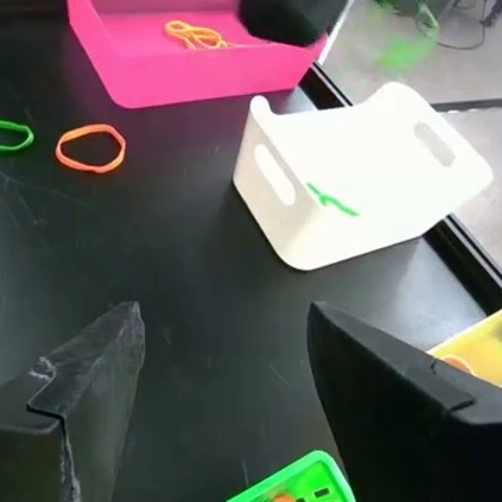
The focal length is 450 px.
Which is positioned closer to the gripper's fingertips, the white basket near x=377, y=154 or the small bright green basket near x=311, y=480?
the small bright green basket
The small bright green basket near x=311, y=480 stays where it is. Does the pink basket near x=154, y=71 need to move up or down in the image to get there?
down
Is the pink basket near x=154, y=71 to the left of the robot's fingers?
yes
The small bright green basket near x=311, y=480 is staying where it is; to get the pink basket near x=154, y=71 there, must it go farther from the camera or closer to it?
closer
